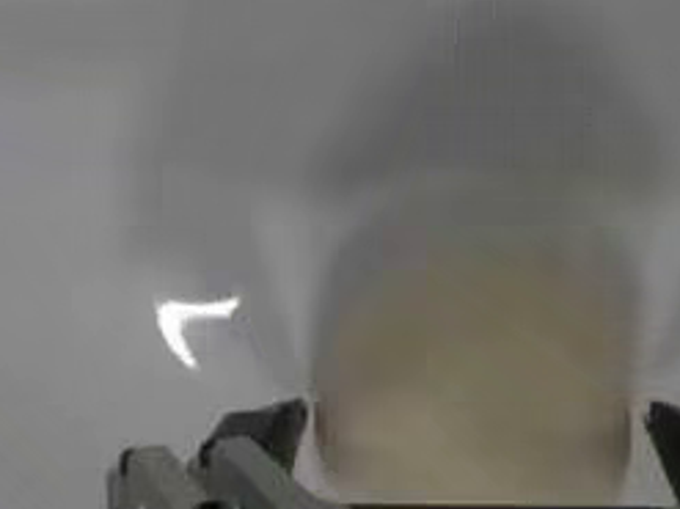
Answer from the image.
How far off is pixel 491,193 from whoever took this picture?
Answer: 236 millimeters.
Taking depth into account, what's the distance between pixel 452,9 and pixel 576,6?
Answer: 33 millimeters.
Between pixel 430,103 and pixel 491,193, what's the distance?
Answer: 29 millimeters.
